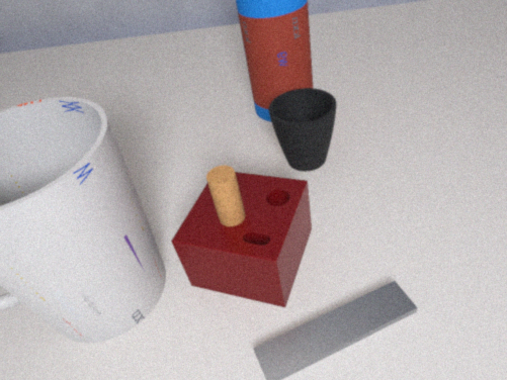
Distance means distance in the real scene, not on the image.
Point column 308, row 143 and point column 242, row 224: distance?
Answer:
4in.
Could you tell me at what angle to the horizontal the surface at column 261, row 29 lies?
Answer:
90°.
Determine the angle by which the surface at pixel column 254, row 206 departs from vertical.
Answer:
90°.
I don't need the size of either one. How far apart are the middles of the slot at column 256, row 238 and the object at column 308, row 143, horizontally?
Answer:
5in.
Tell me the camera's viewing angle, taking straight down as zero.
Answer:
48°.
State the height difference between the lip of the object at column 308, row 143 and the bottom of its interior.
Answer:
2in.
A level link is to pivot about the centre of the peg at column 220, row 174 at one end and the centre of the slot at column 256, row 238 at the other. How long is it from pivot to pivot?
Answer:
1in.
